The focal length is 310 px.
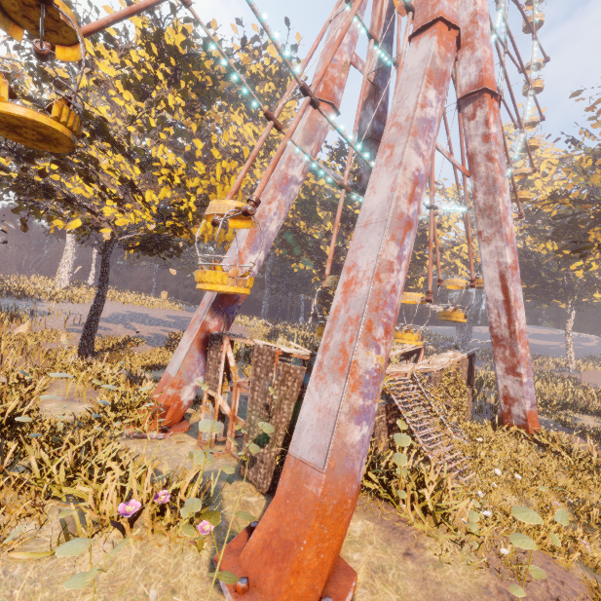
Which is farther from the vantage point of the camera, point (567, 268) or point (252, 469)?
point (567, 268)

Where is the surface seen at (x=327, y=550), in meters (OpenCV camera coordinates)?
(0.49, 4.51, 5.64)

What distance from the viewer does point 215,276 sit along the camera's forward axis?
8603mm

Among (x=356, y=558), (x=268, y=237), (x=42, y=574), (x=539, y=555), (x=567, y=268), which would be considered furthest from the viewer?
(x=567, y=268)

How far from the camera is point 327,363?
711cm

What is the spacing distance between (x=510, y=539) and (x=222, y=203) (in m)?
9.76

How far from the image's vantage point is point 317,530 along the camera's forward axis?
5.68 meters

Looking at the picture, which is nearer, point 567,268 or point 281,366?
point 281,366

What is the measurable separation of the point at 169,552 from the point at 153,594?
73cm

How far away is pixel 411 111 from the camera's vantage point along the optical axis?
925 centimetres

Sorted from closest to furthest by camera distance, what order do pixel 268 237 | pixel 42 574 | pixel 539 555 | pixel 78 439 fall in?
pixel 42 574 < pixel 539 555 < pixel 78 439 < pixel 268 237

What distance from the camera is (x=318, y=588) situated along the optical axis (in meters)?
5.41

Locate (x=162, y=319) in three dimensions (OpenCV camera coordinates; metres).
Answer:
(-16.09, 2.15, 36.01)

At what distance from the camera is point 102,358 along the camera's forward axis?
1846cm

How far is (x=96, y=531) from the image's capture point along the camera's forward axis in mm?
6064

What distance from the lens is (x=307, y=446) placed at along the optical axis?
649 cm

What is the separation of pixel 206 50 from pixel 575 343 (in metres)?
95.5

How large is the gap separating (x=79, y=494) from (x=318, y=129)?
52.1 feet

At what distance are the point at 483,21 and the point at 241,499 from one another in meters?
20.3

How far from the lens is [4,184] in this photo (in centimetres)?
1620

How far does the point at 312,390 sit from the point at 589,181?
34.1m

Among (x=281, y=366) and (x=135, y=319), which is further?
(x=135, y=319)

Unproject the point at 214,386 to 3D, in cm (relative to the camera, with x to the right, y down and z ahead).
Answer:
(-295, 294, 1067)
